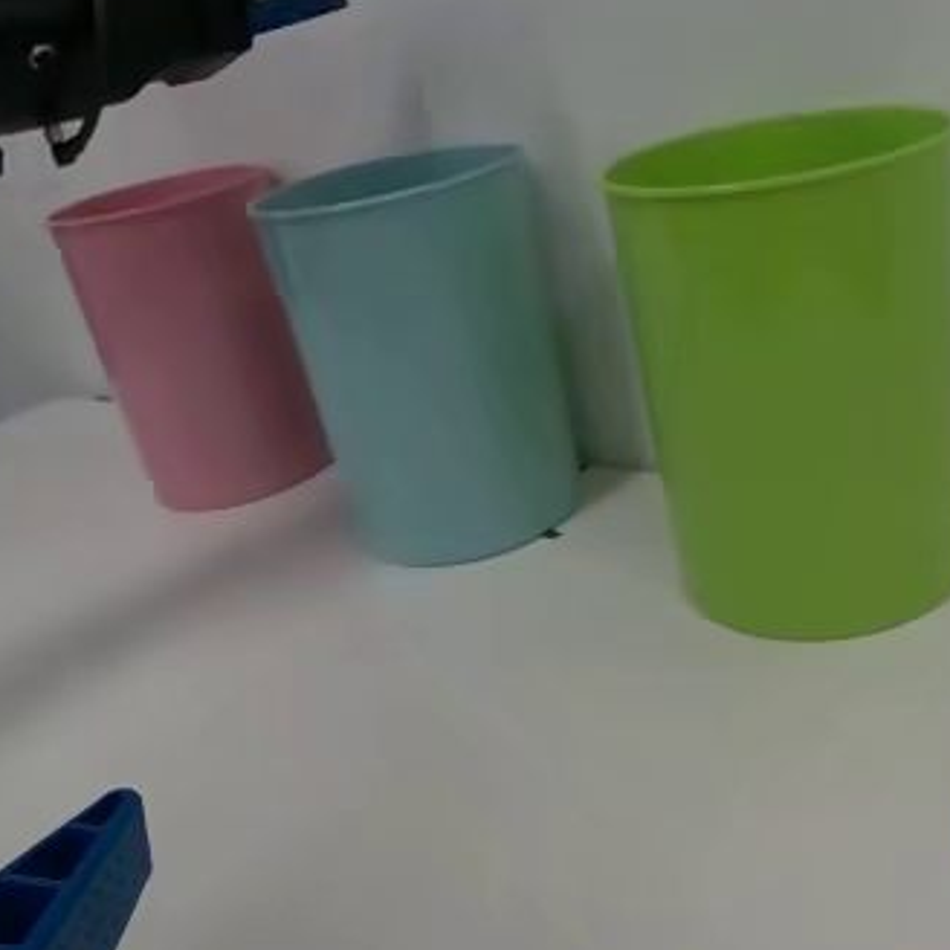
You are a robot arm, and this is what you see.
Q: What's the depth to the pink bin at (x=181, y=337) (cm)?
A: That's 73.5 cm.
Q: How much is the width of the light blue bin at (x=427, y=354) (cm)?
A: Around 14.5 cm across.
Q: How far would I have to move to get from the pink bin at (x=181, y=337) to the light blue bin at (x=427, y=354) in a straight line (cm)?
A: I'd say 22.8 cm.
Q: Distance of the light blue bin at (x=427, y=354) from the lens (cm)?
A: Depth: 59.3 cm.
